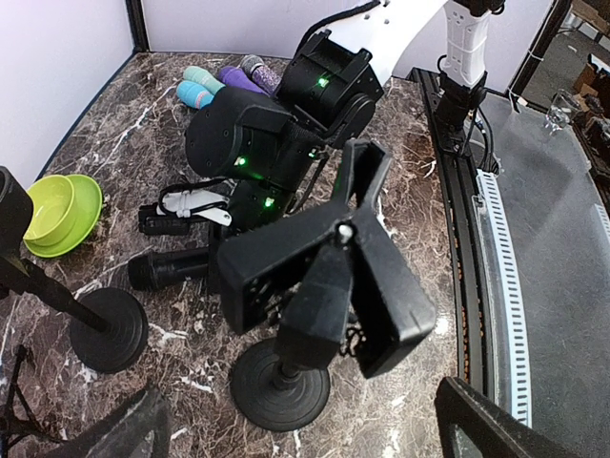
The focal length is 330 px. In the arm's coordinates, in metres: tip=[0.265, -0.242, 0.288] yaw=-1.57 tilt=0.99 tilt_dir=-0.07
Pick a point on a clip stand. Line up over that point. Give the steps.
Clip stand: pixel (109, 326)
Where the gripper would land: (280, 413)
Gap right in the image ≈ -0.205 m
Gap up in the image ≈ 0.081 m
Image right, in the arm's axes = (cos(yaw), sin(yaw)) = (cos(-1.57), sin(-1.57)) = (0.001, -1.000)
Image up, in the arm's axes = (-sin(yaw), cos(yaw)) = (1.000, 0.001)
Move = gap right × image right + gap up × image up = -0.205 × (0.001, -1.000) + 0.081 × (1.000, 0.001) = (0.081, 0.205) m
New position = tip + move = (0.265, -0.242) + (0.081, 0.205) = (0.346, -0.037) m
Distance to move = √(0.081² + 0.205²) = 0.220 m
Lined up to begin with (within 0.02 m)? 0.220 ≥ 0.02, so no
